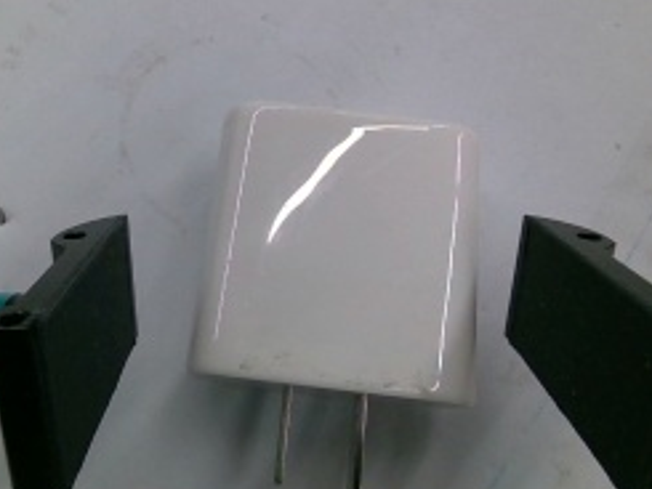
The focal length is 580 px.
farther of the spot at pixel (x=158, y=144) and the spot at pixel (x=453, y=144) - the spot at pixel (x=158, y=144)
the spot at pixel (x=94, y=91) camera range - 13 cm
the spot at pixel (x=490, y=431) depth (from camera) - 12 cm
